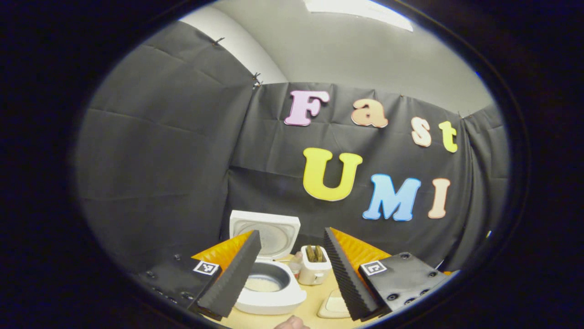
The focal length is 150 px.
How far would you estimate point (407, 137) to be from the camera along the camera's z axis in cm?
71.5

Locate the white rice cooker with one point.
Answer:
[268,293]

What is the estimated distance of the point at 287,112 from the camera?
3.437ft

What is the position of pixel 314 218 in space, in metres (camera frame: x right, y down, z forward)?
(0.137, 0.363, 0.867)

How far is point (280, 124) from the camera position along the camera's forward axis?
1037mm

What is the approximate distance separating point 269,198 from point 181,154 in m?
0.649

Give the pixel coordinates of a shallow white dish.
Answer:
[335, 305]

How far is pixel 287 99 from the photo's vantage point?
3.525ft

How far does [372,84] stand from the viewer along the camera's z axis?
7.251 feet

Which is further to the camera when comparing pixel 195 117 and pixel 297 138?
pixel 297 138

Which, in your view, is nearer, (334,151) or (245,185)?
(334,151)

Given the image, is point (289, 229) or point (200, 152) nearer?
point (289, 229)

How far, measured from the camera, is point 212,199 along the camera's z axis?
905 mm

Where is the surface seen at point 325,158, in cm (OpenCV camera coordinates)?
(20.5, -6.2, 87.4)

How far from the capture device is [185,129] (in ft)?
2.122

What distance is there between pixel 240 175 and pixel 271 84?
1008mm

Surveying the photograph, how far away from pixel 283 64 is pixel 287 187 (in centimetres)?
288.5

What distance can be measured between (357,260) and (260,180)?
945mm

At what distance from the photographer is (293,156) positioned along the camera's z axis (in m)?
0.955
